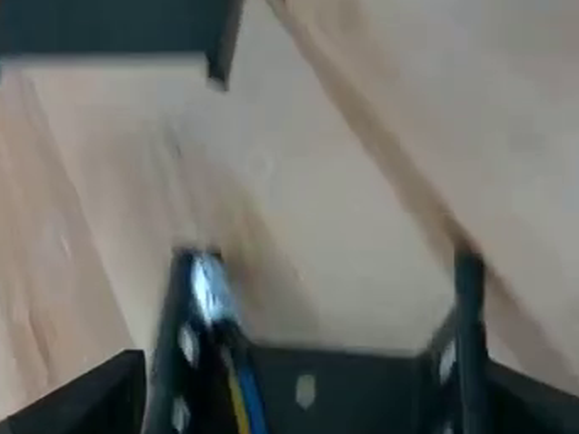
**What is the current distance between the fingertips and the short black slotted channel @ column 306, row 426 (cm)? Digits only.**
2

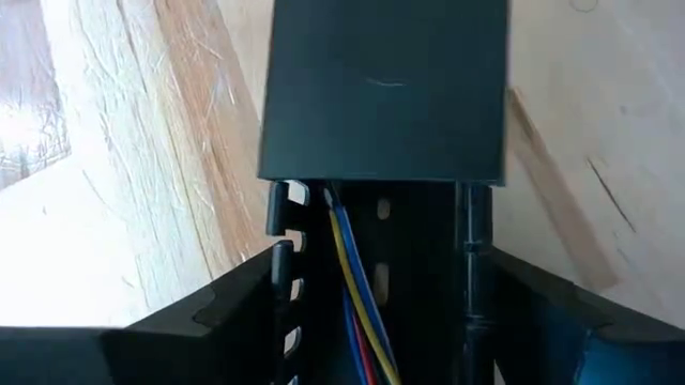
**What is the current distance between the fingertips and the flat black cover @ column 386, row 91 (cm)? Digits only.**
6

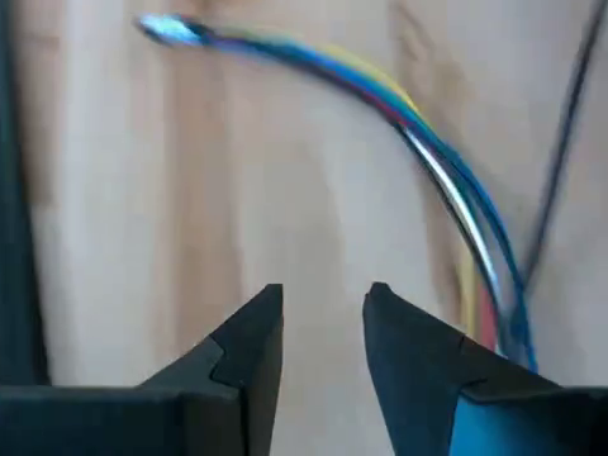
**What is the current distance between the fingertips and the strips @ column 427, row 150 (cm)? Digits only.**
10

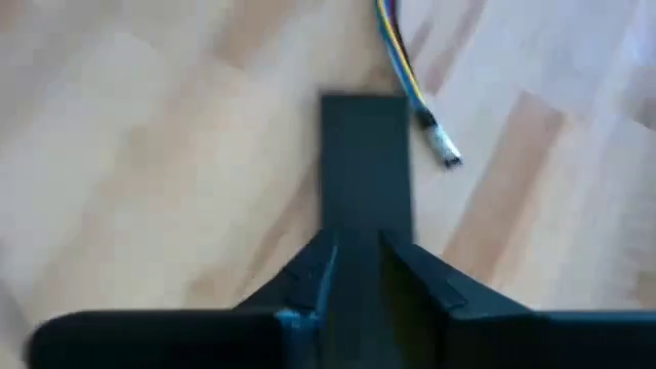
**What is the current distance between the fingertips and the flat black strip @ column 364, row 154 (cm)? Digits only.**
7

